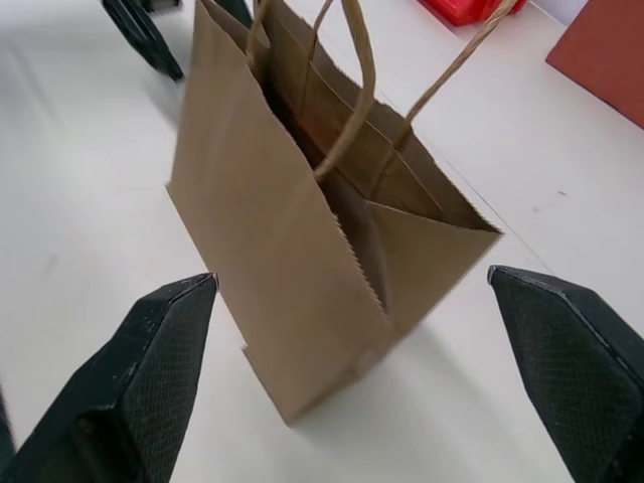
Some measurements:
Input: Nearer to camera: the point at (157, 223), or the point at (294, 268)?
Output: the point at (294, 268)
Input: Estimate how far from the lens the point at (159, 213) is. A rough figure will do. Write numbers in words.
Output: twenty-nine centimetres
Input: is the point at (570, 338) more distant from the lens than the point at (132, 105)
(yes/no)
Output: no
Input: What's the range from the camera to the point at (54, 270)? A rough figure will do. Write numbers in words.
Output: twenty-five centimetres
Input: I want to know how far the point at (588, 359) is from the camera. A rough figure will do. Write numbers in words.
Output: seven centimetres
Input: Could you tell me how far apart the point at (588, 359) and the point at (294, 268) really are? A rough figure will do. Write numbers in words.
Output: thirteen centimetres
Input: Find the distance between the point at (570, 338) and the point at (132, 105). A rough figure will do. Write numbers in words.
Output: thirty-five centimetres
